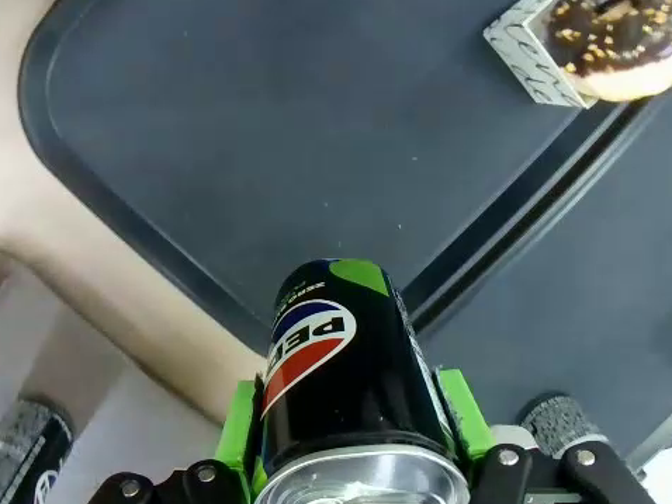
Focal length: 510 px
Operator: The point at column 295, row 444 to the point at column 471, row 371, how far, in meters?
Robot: 0.241 m
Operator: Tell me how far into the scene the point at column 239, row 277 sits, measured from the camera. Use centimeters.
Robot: 28.2 cm
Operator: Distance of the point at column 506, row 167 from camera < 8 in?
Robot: no
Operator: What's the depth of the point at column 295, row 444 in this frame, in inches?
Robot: 3.9 in
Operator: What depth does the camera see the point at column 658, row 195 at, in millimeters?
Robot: 292 mm
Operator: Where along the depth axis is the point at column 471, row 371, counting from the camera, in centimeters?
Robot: 31.8 cm
